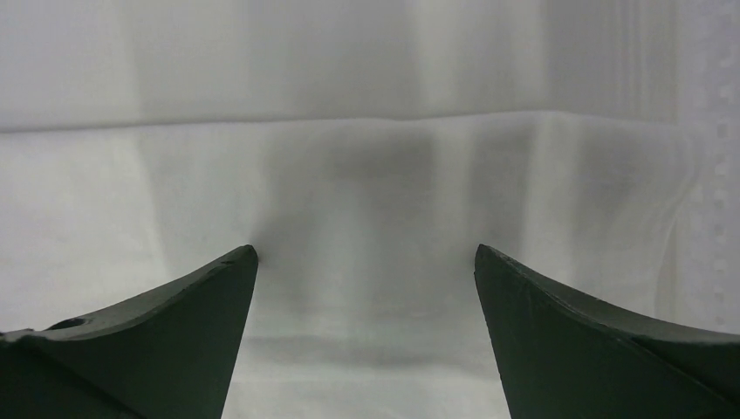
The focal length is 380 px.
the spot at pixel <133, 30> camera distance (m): 0.140
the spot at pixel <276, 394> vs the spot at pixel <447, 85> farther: spot at pixel <276, 394>
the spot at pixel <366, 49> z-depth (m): 0.139
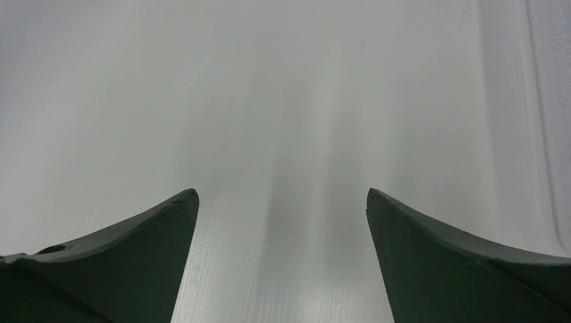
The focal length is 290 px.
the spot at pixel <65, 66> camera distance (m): 0.276
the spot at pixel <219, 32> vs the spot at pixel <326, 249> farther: spot at pixel <219, 32>
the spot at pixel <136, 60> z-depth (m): 0.276
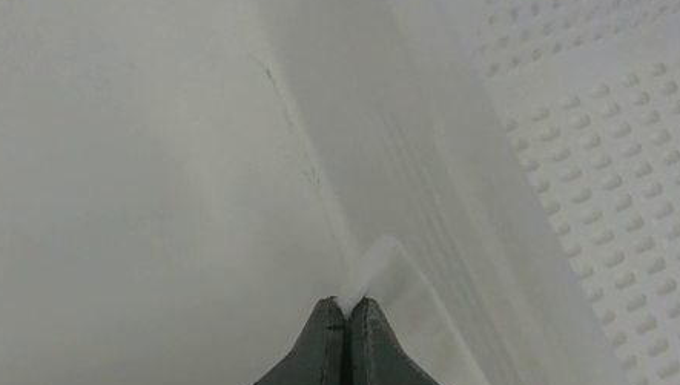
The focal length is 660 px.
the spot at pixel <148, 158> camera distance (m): 0.250
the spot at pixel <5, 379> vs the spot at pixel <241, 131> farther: spot at pixel <241, 131>
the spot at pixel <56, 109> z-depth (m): 0.251
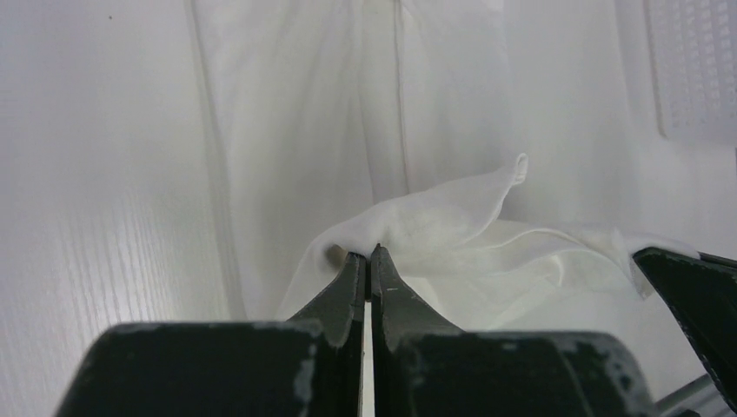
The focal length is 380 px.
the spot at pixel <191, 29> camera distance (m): 0.230
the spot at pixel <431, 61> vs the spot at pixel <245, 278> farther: spot at pixel <431, 61>
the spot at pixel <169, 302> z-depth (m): 0.228
